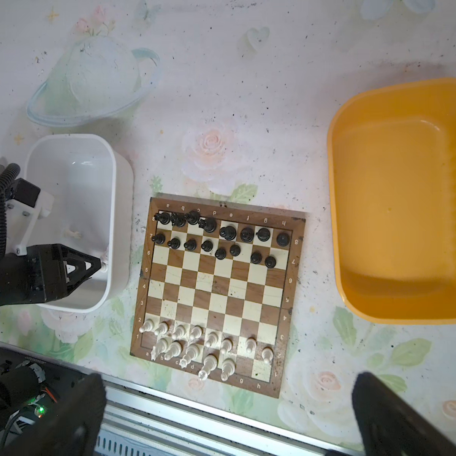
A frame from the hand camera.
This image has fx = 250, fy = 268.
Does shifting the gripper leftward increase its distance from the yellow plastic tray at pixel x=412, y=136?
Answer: yes
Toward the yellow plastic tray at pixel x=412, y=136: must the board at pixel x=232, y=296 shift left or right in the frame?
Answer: right
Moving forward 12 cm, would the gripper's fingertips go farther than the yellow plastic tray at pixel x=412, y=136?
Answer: no
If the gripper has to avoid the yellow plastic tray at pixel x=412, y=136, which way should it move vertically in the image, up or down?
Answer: down
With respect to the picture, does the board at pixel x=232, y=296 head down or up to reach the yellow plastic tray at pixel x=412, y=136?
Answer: up
